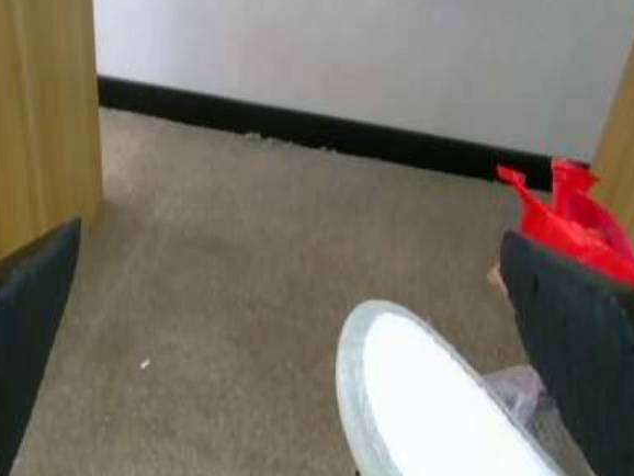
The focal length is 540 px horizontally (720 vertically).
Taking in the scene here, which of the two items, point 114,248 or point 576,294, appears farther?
point 114,248

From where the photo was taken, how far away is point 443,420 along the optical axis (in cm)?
19.3

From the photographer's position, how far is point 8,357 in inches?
3.48

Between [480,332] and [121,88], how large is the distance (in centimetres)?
74.6

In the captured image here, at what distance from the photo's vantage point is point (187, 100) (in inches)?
40.65

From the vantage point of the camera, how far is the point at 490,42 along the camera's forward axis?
0.956 m

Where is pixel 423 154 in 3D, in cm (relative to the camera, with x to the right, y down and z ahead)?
(19.6, -11.7, 103.4)

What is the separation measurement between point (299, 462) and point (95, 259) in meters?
0.381

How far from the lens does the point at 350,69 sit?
0.991 meters

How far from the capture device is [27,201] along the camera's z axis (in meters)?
0.622

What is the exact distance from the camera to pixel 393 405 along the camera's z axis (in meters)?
0.186

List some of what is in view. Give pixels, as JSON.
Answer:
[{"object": "slipper", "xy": [470, 466]}]

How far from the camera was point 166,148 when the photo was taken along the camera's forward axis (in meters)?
0.983

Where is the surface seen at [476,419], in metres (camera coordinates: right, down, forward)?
(0.057, 0.050, 0.202)

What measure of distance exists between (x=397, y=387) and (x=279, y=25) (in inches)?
33.46

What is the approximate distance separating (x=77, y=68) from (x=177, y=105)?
1.085 ft

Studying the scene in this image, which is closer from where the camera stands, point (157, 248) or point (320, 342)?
point (320, 342)

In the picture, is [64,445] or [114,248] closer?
[64,445]
